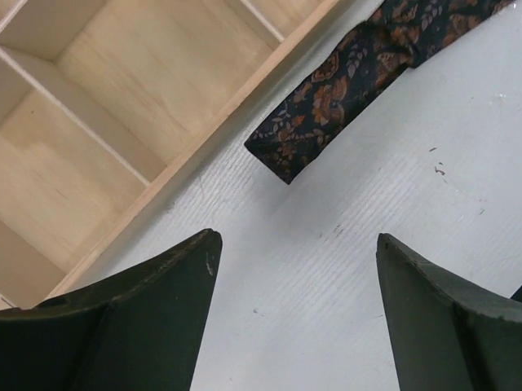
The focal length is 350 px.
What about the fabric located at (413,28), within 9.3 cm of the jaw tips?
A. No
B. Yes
A.
